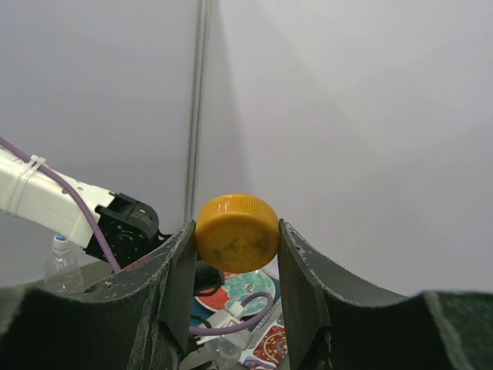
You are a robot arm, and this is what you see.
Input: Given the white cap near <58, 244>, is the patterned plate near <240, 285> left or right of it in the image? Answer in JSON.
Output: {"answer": "right"}
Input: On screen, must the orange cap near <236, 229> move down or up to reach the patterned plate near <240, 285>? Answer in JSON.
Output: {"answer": "down"}
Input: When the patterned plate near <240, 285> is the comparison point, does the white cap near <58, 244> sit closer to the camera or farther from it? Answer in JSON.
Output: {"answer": "closer"}
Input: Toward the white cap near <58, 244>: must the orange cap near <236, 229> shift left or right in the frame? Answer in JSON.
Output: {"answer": "left"}
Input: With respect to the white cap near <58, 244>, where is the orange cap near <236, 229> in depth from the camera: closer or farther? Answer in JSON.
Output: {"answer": "closer"}
